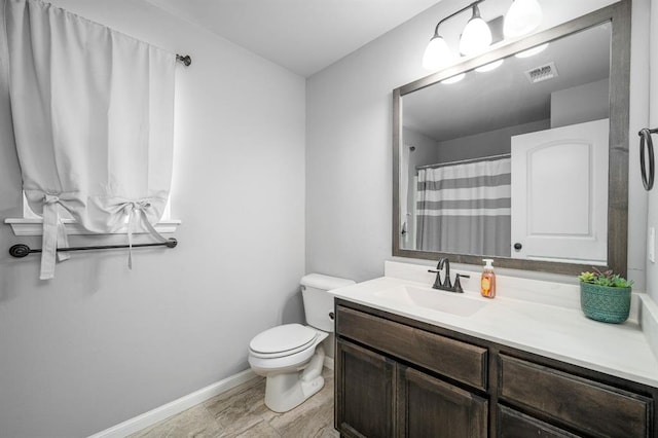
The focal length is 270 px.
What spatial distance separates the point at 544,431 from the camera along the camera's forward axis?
0.81 meters

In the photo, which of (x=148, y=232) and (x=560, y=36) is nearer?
(x=560, y=36)

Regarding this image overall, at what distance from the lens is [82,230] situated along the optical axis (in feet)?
4.60

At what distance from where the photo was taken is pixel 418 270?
1671mm

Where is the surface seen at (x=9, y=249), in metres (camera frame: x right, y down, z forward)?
(-1.46, 0.14, 1.24)

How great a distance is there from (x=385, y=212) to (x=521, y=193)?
0.79m

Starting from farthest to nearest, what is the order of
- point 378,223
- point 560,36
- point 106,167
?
point 378,223 → point 106,167 → point 560,36

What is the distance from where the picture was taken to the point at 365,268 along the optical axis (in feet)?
6.63

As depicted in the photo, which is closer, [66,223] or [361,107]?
[66,223]

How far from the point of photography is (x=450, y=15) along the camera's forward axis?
1.44m

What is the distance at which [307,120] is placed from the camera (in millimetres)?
2469

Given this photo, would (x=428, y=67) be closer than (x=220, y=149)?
Yes

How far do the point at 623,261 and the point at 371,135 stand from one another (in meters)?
1.46

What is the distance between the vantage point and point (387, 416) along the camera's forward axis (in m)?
1.23

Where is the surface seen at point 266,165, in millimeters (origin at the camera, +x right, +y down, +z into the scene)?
(-509, -442, 2219)

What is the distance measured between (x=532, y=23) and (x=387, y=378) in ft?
5.65

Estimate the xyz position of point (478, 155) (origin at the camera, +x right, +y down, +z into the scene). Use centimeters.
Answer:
(83, -35, 150)

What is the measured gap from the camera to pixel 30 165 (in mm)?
1252

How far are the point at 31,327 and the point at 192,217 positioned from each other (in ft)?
2.94

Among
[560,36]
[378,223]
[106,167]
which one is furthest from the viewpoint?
[378,223]

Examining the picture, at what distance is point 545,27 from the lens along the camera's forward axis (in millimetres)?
1265

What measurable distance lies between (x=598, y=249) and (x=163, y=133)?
89.8 inches

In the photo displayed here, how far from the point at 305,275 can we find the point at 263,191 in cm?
85
